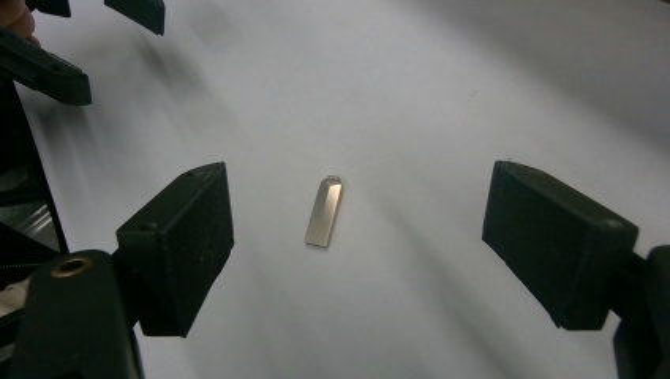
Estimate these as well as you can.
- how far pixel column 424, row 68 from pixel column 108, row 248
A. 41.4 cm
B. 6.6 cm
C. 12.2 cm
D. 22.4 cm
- D.
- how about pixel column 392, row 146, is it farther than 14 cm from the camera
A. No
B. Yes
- B.
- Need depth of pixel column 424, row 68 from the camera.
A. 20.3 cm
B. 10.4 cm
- A.
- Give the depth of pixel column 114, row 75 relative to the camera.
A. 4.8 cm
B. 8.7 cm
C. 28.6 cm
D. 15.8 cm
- C.
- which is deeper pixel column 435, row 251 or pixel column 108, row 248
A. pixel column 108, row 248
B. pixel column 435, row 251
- A.
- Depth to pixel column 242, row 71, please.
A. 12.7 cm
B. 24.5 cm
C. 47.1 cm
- B.
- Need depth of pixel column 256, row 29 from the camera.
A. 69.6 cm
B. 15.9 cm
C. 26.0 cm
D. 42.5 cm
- C.
